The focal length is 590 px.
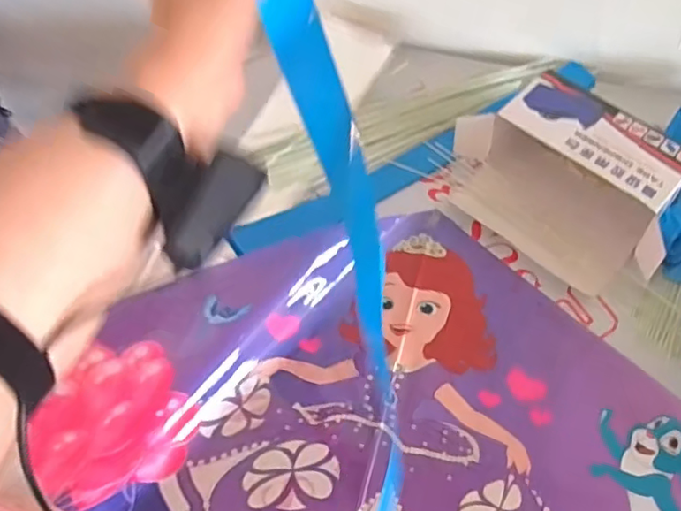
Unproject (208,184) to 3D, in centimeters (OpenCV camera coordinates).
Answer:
(-6.8, -3.7, 33.9)

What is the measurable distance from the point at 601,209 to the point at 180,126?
50.3 cm

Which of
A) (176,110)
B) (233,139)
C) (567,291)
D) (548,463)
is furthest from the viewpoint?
(233,139)

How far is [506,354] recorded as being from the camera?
60.0cm

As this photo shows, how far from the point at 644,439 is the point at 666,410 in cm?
3.9

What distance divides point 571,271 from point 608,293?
0.046 meters

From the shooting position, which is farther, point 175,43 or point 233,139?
point 233,139

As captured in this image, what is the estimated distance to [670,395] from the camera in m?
0.539

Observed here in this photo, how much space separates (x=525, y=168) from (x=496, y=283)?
0.531ft

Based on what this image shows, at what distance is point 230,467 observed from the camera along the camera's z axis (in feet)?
1.836

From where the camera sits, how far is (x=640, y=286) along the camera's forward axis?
610 mm

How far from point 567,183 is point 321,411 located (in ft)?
1.292

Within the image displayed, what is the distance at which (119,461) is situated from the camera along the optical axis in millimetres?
551

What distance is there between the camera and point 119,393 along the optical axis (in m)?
0.589

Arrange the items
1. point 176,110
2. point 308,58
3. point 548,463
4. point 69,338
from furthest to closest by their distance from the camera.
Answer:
point 548,463, point 308,58, point 176,110, point 69,338

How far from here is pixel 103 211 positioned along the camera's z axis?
30.4cm

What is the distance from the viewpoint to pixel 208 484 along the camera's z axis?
1.816 ft

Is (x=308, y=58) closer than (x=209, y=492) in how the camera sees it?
Yes

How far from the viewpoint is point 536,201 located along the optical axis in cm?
68.2

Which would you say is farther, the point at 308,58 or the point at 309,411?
the point at 309,411

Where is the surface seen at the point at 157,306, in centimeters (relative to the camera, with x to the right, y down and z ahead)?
(-17.9, 5.4, 62.7)

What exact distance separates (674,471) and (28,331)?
1.740 feet

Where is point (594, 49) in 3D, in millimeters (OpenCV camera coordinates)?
(340, -274, 776)
